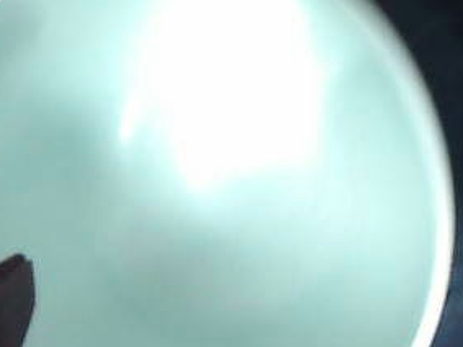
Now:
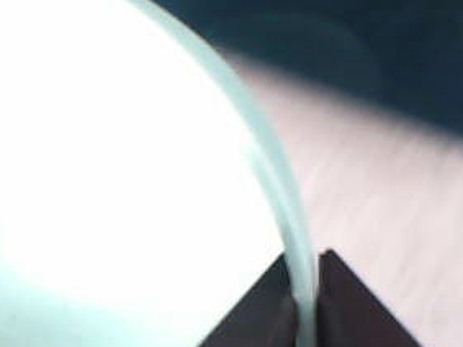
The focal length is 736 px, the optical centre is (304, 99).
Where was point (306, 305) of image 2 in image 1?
moved
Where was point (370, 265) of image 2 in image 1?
out of view
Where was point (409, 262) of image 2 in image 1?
out of view
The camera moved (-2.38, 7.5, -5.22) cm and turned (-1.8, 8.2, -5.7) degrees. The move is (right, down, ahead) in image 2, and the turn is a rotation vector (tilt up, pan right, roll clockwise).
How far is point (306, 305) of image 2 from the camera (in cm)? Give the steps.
In image 1: it moved, so can't triangulate
Depth by eye ≈ 10.4 cm
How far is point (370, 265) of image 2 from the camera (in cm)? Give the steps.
In image 1: out of view, so can't triangulate
Depth by eye ≈ 26.6 cm
